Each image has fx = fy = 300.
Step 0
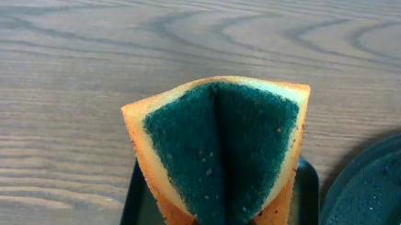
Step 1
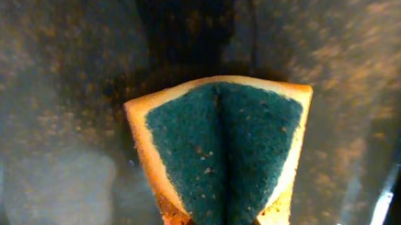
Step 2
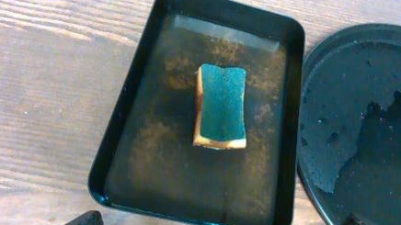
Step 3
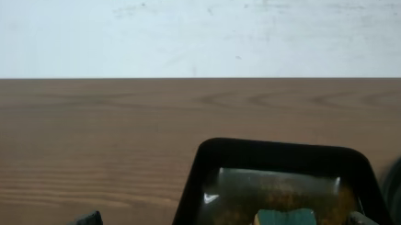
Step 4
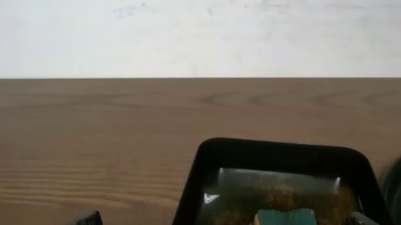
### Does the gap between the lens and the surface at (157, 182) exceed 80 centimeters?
No.

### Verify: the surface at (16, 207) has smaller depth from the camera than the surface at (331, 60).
Yes.

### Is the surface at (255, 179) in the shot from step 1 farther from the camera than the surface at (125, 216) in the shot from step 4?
No.

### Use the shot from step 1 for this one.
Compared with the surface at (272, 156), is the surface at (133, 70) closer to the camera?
No.

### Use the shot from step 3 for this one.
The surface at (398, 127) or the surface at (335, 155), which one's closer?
The surface at (335, 155).

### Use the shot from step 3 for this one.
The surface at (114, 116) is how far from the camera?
~49.3 centimeters.

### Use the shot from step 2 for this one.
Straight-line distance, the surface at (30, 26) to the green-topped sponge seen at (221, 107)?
~24.6 centimeters.

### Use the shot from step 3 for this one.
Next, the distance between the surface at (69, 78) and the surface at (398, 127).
~61.0 centimeters.

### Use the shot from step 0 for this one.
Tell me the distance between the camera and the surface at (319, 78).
~39.4 centimeters.

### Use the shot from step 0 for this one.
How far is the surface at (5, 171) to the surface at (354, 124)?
~40.9 centimeters.

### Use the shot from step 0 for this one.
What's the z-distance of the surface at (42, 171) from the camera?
~33.5 centimeters.

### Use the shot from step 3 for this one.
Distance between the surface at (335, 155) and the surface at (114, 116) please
~33.8 centimeters.

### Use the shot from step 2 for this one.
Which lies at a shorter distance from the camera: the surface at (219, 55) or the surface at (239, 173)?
The surface at (239, 173).

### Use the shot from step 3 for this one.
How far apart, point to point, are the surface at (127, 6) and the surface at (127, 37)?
~5.5 centimeters.

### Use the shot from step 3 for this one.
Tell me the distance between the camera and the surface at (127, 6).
~54.3 centimeters.

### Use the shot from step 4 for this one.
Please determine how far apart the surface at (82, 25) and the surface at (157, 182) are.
~36.8 centimeters.

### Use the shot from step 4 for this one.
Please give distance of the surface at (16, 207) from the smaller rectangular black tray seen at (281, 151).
~29.5 centimeters.

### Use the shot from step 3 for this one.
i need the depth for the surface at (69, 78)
~63.4 centimeters.

